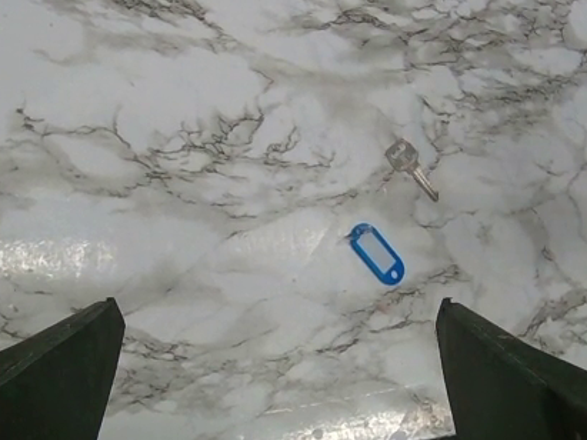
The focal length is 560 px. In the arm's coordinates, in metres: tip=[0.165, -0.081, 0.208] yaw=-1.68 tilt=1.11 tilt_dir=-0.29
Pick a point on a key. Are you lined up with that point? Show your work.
Key: at (402, 153)
Where the gripper would land if lowered straight down: (178, 341)
Gap right in the picture ≈ 0.155 m
Gap up in the picture ≈ 0.137 m
Picture right, in the arm's axes = (cos(yaw), sin(yaw)) = (cos(-1.68), sin(-1.68)) = (-0.109, -0.994)
Picture up, in the arm's axes = (-sin(yaw), cos(yaw)) = (0.994, -0.109)
Move = gap right * picture right + gap up * picture up = 0.155 * (-0.109, -0.994) + 0.137 * (0.994, -0.109) = (0.119, -0.169) m
New position = tip + move = (0.165, -0.081) + (0.119, -0.169) = (0.284, -0.250) m
Length of the move = sqrt(0.119^2 + (-0.169)^2) = 0.207 m
Lined up (within 0.02 m)? 0.207 >= 0.02, so no
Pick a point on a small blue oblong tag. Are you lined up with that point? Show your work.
Small blue oblong tag: at (366, 240)
Where the gripper would land if lowered straight down: (178, 341)
Gap right in the picture ≈ 0.125 m
Gap up in the picture ≈ 0.070 m
Picture right, in the arm's axes = (cos(yaw), sin(yaw)) = (cos(-1.68), sin(-1.68)) = (-0.109, -0.994)
Picture up, in the arm's axes = (-sin(yaw), cos(yaw)) = (0.994, -0.109)
Move = gap right * picture right + gap up * picture up = 0.125 * (-0.109, -0.994) + 0.070 * (0.994, -0.109) = (0.056, -0.132) m
New position = tip + move = (0.165, -0.081) + (0.056, -0.132) = (0.221, -0.213) m
Length of the move = sqrt(0.056^2 + (-0.132)^2) = 0.143 m
Lined up (within 0.02 m)? 0.143 >= 0.02, so no
